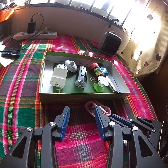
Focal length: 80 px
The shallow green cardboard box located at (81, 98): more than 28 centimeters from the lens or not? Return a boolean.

false

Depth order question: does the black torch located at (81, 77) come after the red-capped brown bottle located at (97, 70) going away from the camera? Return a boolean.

false

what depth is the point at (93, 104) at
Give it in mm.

Maybe 168 millimeters.

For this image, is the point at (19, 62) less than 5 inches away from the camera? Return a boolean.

false

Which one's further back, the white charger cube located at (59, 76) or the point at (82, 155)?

The white charger cube located at (59, 76) is further away.

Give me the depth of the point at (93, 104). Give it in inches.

I'd say 6.6 inches.

